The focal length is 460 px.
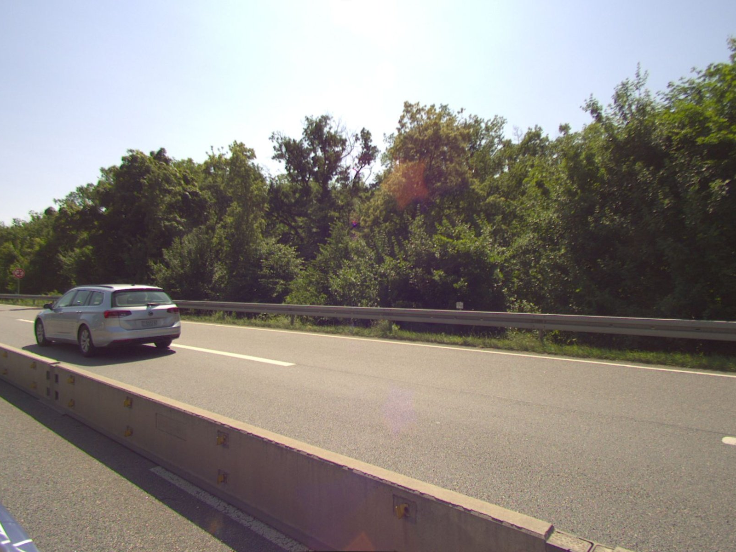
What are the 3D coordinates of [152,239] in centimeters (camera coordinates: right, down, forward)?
(-1493, -242, 3109)

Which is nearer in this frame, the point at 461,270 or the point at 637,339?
the point at 637,339

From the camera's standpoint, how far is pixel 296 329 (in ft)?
46.3

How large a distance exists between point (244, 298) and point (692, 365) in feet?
62.8

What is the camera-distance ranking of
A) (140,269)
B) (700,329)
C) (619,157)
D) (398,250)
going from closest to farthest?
(700,329) < (619,157) < (398,250) < (140,269)

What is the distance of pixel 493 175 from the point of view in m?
23.9

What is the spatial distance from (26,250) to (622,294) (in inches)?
2511

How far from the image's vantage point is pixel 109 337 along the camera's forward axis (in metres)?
8.27

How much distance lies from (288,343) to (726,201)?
384 inches

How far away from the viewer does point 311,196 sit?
3388 cm

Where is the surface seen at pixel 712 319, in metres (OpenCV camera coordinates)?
(6.71, 0.83, 9.26)

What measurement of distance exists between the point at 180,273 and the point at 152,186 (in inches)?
404

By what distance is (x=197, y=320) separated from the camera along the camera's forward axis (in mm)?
7953

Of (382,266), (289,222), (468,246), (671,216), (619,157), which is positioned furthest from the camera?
(289,222)

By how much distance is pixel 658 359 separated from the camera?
26.7 feet

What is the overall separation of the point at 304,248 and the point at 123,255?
47.6 ft

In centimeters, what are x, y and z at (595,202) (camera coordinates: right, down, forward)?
(541, -170, 1115)

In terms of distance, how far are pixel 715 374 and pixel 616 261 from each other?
4455 mm

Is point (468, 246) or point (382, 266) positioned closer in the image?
point (468, 246)

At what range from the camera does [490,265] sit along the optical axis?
1405cm

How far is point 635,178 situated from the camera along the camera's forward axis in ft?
33.5

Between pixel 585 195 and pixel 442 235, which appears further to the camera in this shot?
pixel 442 235

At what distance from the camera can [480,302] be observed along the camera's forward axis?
13.9 metres
